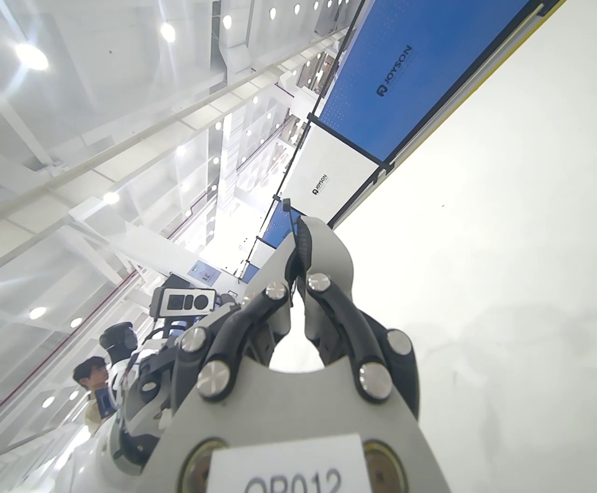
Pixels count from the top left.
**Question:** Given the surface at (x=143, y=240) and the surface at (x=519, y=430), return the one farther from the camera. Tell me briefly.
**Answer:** The surface at (x=143, y=240) is more distant.

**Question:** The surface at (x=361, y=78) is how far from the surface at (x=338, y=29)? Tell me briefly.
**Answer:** About 6.1 m, straight-line.

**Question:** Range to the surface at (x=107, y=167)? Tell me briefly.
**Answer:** I'd say 3.0 m.

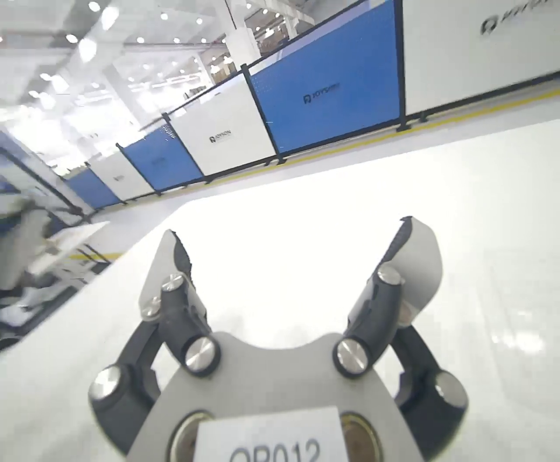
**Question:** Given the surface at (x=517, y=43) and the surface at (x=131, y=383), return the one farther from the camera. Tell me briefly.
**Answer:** The surface at (x=517, y=43) is more distant.

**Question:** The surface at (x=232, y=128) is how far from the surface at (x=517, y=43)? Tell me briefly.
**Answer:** About 2.3 m, straight-line.

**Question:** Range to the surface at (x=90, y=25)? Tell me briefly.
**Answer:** I'd say 3.1 m.

